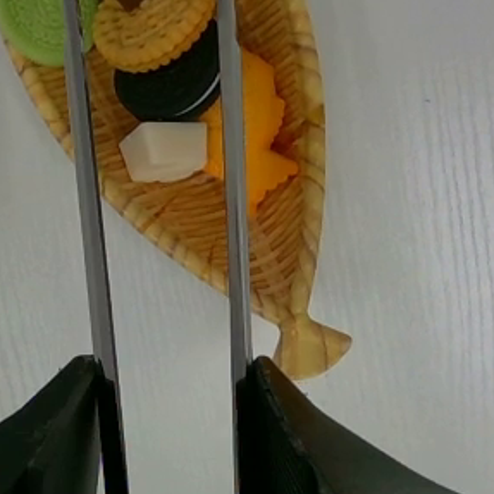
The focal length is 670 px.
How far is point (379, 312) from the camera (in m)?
0.293
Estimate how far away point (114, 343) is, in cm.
30.1
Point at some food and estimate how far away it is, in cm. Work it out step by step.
Location: (162, 152)
Edge pixels: (121, 152), (205, 152)
Size in pixels = 205 - 121 = 84 px
Physical size ≈ 3.2 cm
Depth = focal length * physical size / size in pixels = 670 * 3.2 / 84 = 25.5 cm
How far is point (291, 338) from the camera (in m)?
0.244
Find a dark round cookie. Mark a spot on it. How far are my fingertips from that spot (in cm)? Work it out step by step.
Where the fingertips would meet: at (173, 373), depth ≈ 14.9 cm
Dark round cookie: at (178, 92), depth ≈ 24.5 cm
Forward = object depth - fingertip depth = 24.5 - 14.9 = 9.6 cm
Right of the fingertips ≈ 0.2 cm
Down from the fingertips ≈ -9.0 cm
Total distance = sqrt(forward^2 + right^2 + down^2) = sqrt(9.6^2 + 0.2^2 + (-9.0)^2) = 13.2 cm
